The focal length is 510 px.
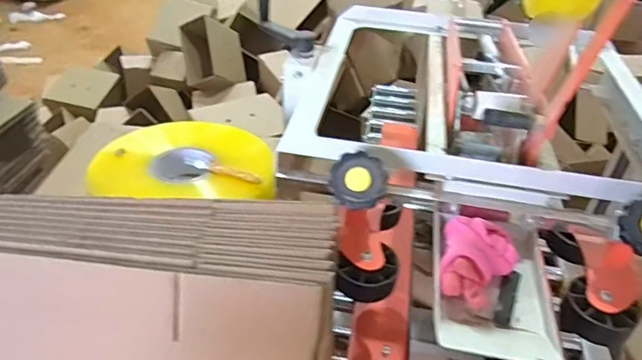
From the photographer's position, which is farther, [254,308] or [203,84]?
[203,84]

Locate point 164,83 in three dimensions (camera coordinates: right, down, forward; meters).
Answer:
(-0.766, -0.475, 2.474)

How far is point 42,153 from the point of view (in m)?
1.010

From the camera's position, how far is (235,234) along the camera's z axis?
55.5 centimetres

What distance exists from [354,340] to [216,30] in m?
1.948

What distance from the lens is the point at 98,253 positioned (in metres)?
0.522

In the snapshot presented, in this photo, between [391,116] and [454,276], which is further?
[391,116]

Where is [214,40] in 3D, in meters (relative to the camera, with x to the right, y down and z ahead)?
(-0.486, -0.638, 2.311)

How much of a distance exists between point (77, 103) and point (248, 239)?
7.229 feet

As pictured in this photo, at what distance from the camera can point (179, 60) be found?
2513mm

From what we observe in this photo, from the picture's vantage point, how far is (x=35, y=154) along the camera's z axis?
3.241 feet

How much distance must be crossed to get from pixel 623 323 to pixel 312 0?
235.3 cm

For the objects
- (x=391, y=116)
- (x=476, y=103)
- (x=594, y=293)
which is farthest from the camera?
(x=391, y=116)

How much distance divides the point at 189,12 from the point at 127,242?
236.9 centimetres

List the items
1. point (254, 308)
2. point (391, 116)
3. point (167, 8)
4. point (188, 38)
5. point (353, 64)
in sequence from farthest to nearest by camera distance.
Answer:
1. point (167, 8)
2. point (188, 38)
3. point (353, 64)
4. point (391, 116)
5. point (254, 308)

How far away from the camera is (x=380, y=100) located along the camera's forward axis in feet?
5.000

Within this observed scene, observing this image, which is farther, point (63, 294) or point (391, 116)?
point (391, 116)

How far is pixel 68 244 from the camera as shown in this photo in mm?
527

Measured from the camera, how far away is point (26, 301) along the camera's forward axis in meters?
0.597

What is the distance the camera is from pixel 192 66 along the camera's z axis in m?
2.315

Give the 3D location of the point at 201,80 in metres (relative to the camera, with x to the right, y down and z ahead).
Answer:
(-0.555, -0.462, 2.350)

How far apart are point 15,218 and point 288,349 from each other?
1.089 ft

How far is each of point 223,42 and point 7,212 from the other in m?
1.897
